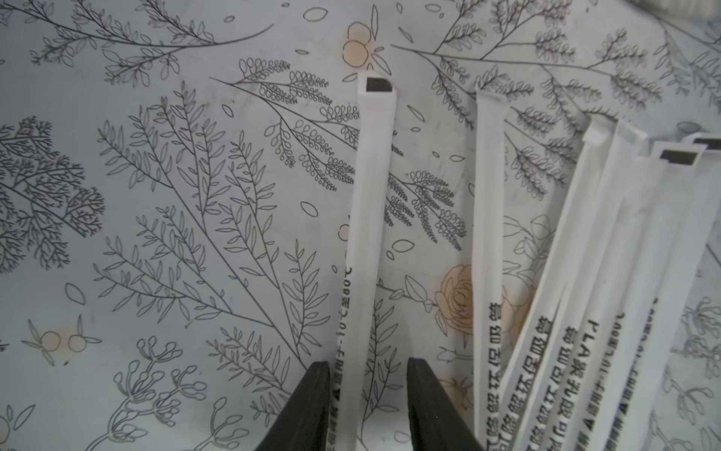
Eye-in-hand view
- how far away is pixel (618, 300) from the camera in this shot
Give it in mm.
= 103
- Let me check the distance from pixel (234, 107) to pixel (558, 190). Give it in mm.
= 135
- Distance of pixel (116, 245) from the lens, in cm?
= 9.4
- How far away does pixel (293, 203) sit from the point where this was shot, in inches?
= 3.9
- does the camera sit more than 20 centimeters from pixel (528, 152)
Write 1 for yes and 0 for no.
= 0
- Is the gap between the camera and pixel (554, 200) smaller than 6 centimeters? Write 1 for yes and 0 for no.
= 0
